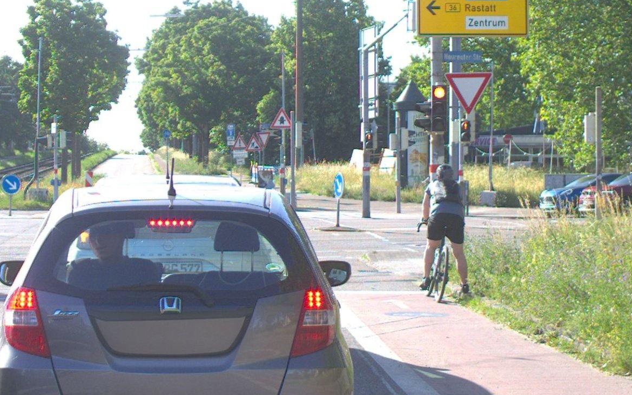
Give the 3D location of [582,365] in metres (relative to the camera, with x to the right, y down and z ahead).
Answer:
(2.28, 1.42, 15.91)

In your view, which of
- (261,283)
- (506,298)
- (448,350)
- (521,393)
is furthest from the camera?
(506,298)

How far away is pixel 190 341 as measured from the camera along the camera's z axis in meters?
8.10

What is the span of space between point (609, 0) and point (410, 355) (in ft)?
206

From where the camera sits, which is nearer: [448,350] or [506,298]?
[448,350]

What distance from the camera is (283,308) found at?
26.5 ft

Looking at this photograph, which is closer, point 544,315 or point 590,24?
point 544,315

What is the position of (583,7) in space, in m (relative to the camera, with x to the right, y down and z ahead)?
(11.22, -7.94, 78.51)

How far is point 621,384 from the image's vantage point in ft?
49.4

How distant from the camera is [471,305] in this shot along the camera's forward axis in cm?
2277

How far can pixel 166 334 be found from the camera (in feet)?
26.6

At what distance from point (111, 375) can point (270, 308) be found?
2.47 feet

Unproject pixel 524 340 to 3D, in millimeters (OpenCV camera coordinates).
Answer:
(2035, 1384, 18188)

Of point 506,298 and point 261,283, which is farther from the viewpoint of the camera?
point 506,298

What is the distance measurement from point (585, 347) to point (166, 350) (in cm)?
956

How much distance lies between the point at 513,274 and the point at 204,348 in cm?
1395

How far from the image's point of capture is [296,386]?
26.6ft

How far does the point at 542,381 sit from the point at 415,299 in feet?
28.8

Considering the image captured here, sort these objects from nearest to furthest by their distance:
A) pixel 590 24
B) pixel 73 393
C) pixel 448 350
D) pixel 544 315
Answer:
1. pixel 73 393
2. pixel 448 350
3. pixel 544 315
4. pixel 590 24

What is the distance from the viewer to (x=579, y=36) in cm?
7918

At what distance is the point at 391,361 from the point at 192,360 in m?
7.82

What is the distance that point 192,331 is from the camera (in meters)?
8.14

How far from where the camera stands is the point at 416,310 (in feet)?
70.7
